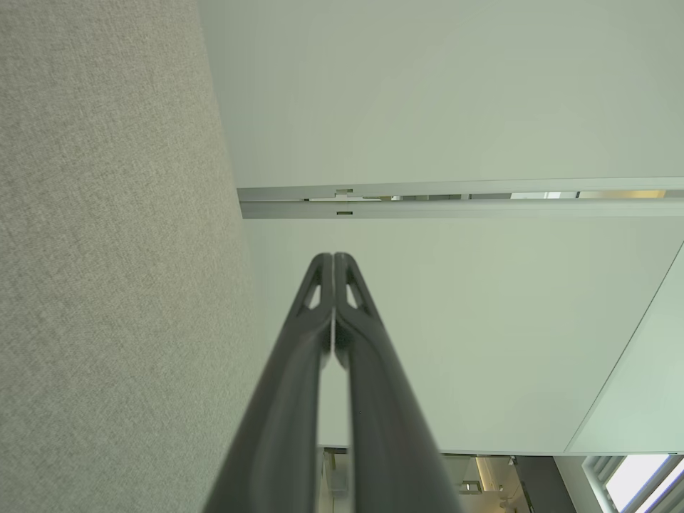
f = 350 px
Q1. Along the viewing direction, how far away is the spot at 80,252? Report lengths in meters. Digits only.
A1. 0.178

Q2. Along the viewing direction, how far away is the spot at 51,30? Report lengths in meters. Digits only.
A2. 0.155

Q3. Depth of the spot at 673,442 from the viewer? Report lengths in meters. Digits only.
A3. 1.160

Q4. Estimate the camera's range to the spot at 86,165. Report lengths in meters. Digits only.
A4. 0.181

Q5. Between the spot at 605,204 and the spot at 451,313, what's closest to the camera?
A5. spot at 605,204

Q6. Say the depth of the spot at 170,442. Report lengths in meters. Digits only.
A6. 0.263

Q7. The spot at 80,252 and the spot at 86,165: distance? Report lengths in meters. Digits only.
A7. 0.049

